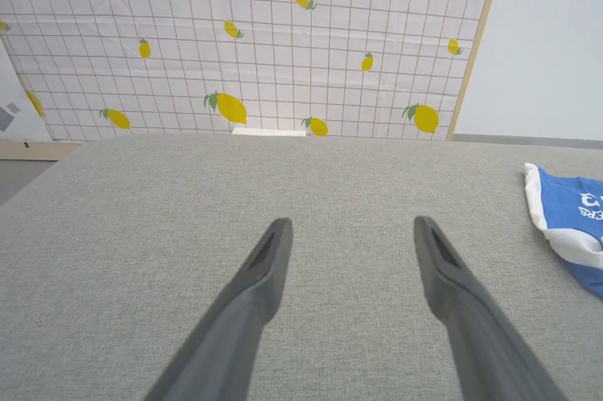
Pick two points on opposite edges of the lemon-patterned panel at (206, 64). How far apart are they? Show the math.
True size: about 124.8 cm
Opposite edges: (13, 64), (468, 64)
Apparent size = 468 - 13 = 455 px
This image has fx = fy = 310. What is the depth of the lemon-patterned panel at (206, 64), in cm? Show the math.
Depth = focal length * true size / apparent size = 310 * 124.8 / 455 = 85.0 cm
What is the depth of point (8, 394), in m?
0.168
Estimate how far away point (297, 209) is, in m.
0.304
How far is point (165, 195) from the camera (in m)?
0.313
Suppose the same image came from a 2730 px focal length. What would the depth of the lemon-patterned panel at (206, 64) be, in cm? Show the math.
Depth = focal length * true size / apparent size = 2730 * 124.8 / 455 = 748.8 cm
